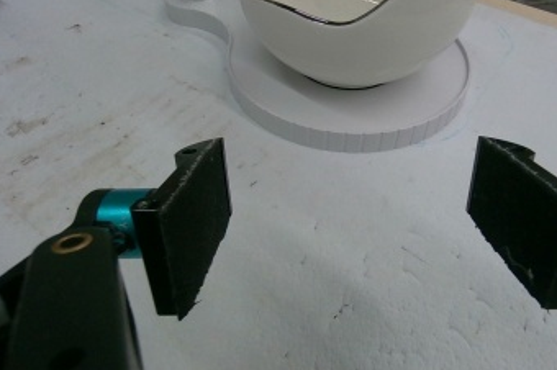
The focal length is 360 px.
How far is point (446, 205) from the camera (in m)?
0.183
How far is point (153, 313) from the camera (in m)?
0.146
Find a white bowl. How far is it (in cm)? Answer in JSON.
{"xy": [359, 27], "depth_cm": 15.9}
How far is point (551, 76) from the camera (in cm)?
25.6
